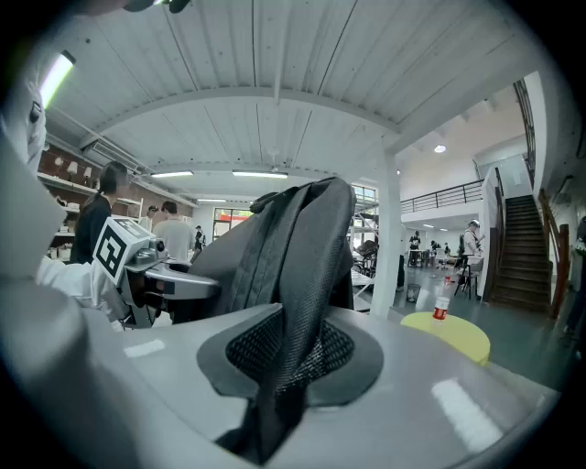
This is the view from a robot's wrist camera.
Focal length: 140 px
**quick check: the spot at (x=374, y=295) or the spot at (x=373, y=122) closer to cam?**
spot at (x=373, y=122)

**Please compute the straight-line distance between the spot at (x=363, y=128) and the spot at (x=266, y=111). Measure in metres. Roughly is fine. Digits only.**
1.4

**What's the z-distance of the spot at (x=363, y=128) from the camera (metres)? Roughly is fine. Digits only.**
1.6

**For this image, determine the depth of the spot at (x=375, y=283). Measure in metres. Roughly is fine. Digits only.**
1.8

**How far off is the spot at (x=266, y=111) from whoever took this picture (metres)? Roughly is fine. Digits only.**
1.5

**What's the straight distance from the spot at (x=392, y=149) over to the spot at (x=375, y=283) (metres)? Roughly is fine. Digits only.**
2.0

